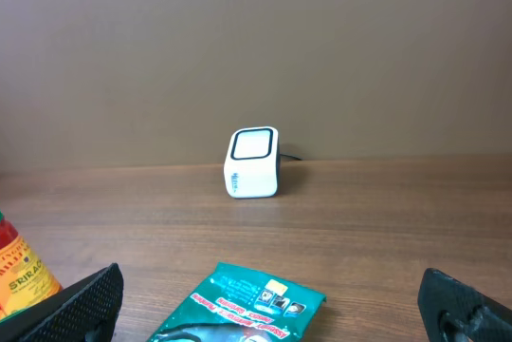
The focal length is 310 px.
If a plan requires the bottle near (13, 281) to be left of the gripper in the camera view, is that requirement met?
yes
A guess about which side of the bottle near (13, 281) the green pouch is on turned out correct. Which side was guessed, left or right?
right
